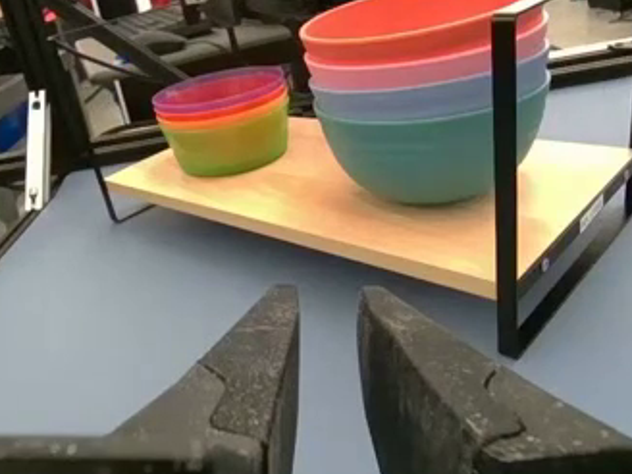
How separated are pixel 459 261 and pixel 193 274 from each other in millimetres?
218

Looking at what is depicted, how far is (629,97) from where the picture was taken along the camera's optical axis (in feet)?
2.153

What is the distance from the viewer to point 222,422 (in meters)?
0.062

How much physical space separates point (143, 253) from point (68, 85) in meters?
0.298

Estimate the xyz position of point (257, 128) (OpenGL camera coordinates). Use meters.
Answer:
(-0.050, 0.091, -0.513)

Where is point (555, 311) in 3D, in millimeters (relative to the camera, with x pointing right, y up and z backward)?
(137, -42, -369)

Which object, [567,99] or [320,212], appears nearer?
[320,212]

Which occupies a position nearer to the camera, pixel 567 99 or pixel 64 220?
pixel 64 220

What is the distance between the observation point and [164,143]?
762 millimetres

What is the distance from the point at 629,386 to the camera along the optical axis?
31.1 centimetres

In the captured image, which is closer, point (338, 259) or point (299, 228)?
point (299, 228)

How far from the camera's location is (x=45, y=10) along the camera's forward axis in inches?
27.21

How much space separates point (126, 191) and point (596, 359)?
39.2 cm

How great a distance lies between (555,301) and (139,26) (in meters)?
1.106

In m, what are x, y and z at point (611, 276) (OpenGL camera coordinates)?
(0.179, -0.024, -0.391)

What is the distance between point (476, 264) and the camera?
0.336m

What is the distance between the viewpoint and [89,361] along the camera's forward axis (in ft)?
1.307

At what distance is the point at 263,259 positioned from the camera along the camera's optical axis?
18.92 inches

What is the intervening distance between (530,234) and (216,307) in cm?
20.9

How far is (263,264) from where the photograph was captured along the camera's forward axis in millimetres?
471

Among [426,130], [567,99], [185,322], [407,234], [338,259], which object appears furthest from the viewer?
[567,99]

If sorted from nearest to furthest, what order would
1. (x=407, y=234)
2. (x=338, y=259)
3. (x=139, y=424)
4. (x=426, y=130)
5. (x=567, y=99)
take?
(x=139, y=424)
(x=426, y=130)
(x=407, y=234)
(x=338, y=259)
(x=567, y=99)

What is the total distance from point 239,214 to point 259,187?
0.045m
